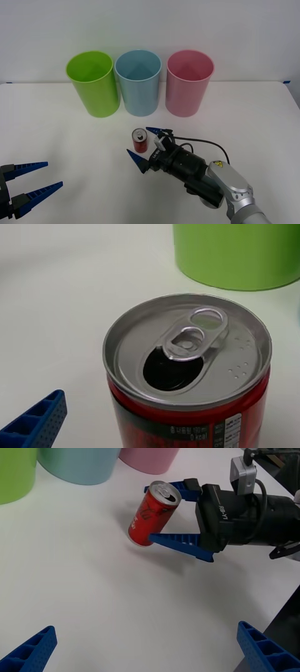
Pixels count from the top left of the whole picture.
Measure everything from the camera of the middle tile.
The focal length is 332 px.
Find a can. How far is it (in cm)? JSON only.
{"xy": [189, 409], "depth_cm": 8.3}
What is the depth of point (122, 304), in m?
0.308
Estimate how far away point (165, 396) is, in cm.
8.6
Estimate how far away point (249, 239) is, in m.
0.290
